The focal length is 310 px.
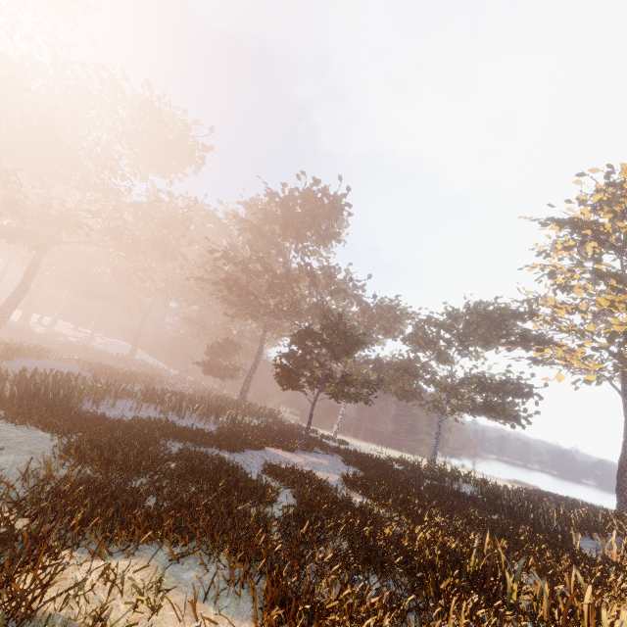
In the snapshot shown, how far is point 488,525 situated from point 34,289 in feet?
234

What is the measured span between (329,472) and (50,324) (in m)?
67.7

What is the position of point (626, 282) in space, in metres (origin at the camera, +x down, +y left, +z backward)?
(-2.25, -22.85, -22.89)

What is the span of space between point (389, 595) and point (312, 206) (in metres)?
35.2

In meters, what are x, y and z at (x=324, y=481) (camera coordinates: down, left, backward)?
(6.58, -0.44, -12.27)

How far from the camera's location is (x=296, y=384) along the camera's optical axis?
824 inches

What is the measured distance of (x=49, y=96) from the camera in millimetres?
33750

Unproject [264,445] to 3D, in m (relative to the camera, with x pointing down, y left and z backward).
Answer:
(6.74, 2.53, -16.03)

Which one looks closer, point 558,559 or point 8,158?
point 558,559

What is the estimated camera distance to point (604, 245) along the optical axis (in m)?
29.7

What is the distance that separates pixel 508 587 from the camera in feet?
20.9

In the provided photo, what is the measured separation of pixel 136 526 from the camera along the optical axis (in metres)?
5.44

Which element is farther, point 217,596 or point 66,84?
point 66,84

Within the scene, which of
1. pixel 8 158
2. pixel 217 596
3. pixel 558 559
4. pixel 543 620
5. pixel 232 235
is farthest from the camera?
pixel 232 235

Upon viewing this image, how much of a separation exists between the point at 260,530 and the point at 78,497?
3.37 m

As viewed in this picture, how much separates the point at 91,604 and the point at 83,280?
6614 cm

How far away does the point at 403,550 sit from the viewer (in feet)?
24.3

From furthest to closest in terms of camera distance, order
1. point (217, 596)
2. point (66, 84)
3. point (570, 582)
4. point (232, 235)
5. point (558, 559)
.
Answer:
point (232, 235) → point (66, 84) → point (558, 559) → point (570, 582) → point (217, 596)

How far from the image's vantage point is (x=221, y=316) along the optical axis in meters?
57.8

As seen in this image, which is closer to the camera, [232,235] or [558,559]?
[558,559]

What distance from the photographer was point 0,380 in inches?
561

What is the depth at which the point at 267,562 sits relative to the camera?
533 cm

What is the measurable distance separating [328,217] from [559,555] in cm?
3295
